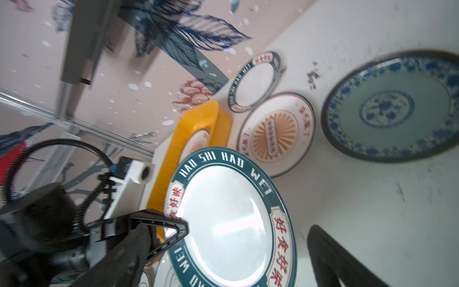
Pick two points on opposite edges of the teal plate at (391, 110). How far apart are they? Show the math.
Physical size ≈ 14.8 cm
Edges: (390, 54), (390, 162)
Size in the image = 162 - 54 = 108 px
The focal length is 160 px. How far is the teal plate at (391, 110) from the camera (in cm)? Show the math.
Distance from the camera = focal length · physical size / size in the image = 160 · 14.8 / 108 = 21.9 cm
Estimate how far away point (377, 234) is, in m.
0.183
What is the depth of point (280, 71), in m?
0.399
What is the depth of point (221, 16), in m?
0.452
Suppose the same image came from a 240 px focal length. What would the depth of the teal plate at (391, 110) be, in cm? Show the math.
Distance from the camera = focal length · physical size / size in the image = 240 · 14.8 / 108 = 32.9 cm
